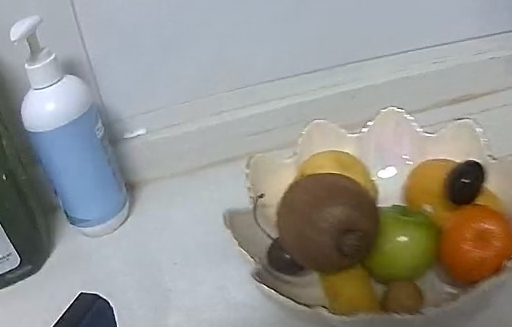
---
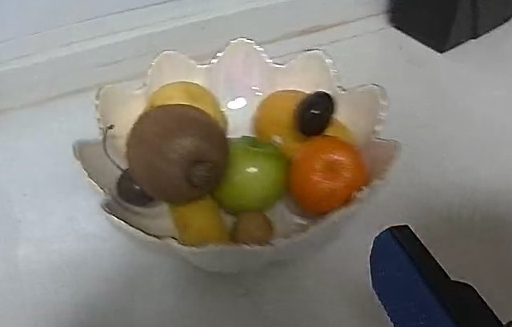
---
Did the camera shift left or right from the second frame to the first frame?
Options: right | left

left

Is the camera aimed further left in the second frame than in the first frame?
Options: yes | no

no

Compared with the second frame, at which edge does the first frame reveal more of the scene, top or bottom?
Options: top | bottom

top

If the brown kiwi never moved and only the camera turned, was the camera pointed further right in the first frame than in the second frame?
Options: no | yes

no

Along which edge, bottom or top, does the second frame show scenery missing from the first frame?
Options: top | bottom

bottom

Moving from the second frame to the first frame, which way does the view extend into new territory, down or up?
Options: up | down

up

